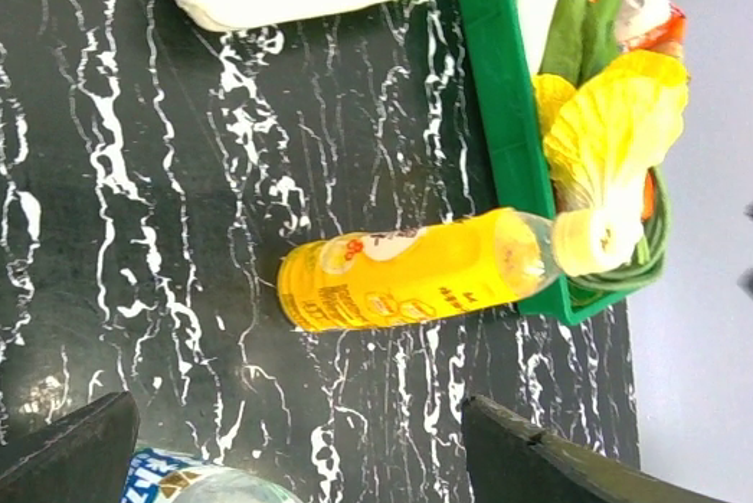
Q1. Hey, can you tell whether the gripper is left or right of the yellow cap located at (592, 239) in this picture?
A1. left

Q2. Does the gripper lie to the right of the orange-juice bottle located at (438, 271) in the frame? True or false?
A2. false

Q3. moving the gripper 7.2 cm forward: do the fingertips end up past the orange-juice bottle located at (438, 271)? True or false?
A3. false

